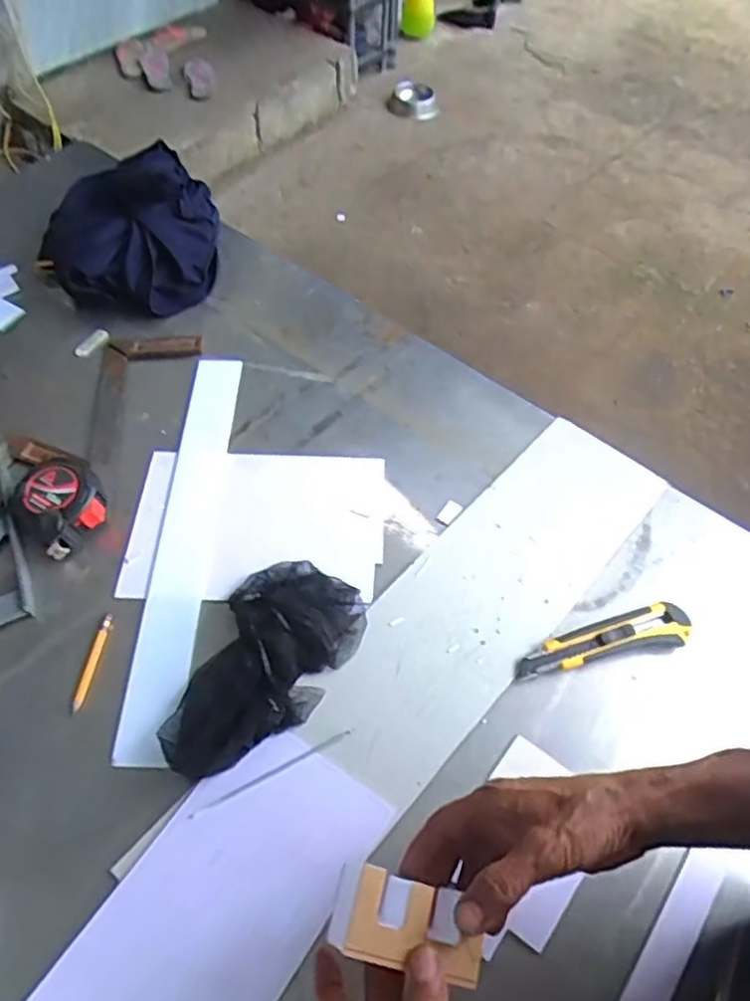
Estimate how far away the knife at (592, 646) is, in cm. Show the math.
Opposite edges: (514, 667), (691, 628)
True size across the view ≈ 16.4 cm
Size in pixels = sqrt((691 - 514)^2 + (667 - 628)^2) = 181 px
Focal length ≈ 690 px
Depth = focal length * true size / size in pixels = 690 * 16.4 / 181 = 62.5 cm
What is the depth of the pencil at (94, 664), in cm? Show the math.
Opposite edges: (110, 614), (73, 714)
True size across the view ≈ 9.4 cm
Size in pixels = sqrt((110 - 73)^2 + (714 - 614)^2) = 107 px
Depth = focal length * true size / size in pixels = 690 * 9.4 / 107 = 60.6 cm
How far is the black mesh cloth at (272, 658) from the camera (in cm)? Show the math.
Opposite edges: (313, 565), (190, 783)
True size across the view ≈ 21.2 cm
Size in pixels = sqrt((313 - 190)^2 + (783 - 565)^2) = 250 px
Depth = focal length * true size / size in pixels = 690 * 21.2 / 250 = 58.5 cm
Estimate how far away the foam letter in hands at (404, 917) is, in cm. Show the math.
Opposite edges: (334, 902), (485, 942)
True size across the view ≈ 9.4 cm
Size in pixels = sqrt((485 - 334)^2 + (942 - 902)^2) = 156 px
Depth = focal length * true size / size in pixels = 690 * 9.4 / 156 = 41.6 cm
